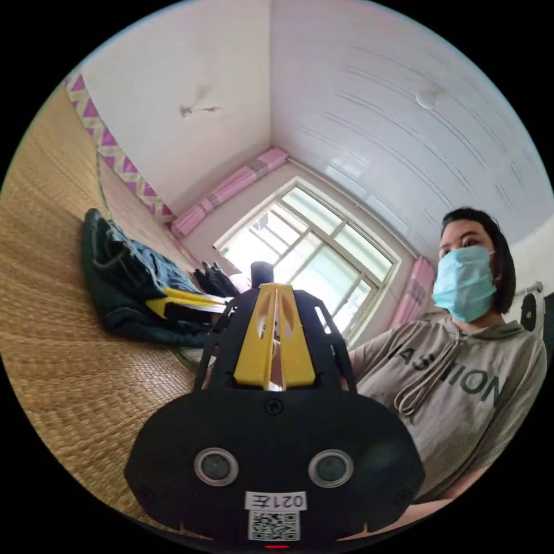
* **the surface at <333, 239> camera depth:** 2.43 m
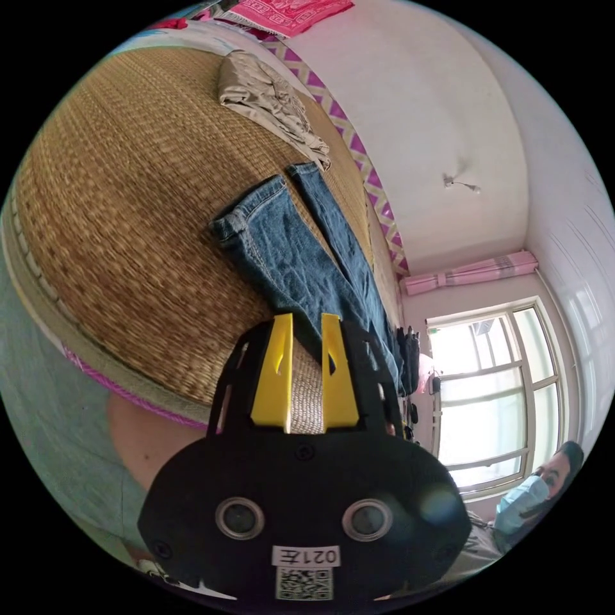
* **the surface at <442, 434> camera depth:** 1.47 m
